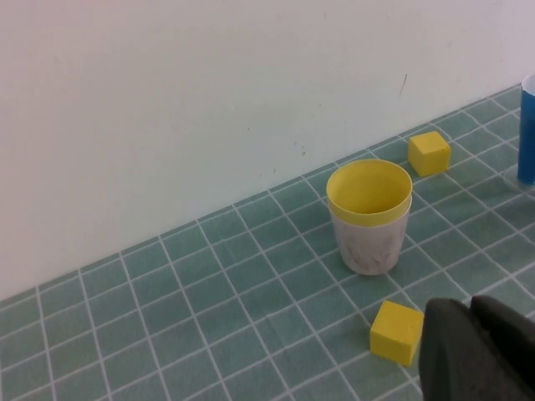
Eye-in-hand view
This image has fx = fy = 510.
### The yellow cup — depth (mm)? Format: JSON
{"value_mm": 522}

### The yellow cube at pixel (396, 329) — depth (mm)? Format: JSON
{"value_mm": 434}

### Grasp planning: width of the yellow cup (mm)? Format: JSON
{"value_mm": 78}

